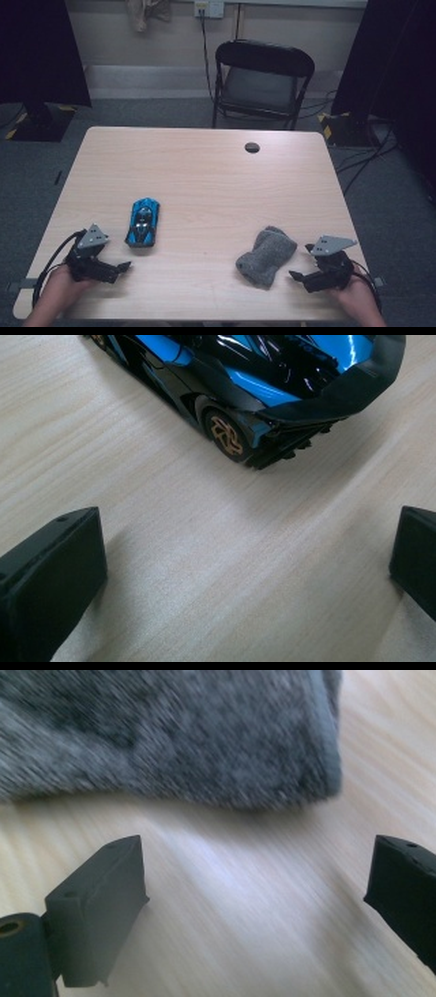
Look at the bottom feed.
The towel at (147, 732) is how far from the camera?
5 inches
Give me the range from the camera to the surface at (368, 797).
5 inches
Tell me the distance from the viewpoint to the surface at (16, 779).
5 inches
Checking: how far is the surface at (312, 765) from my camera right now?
5 inches
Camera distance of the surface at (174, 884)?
5 inches
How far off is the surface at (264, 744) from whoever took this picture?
5 inches
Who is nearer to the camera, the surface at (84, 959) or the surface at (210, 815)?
the surface at (84, 959)
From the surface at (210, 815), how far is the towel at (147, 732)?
2 inches
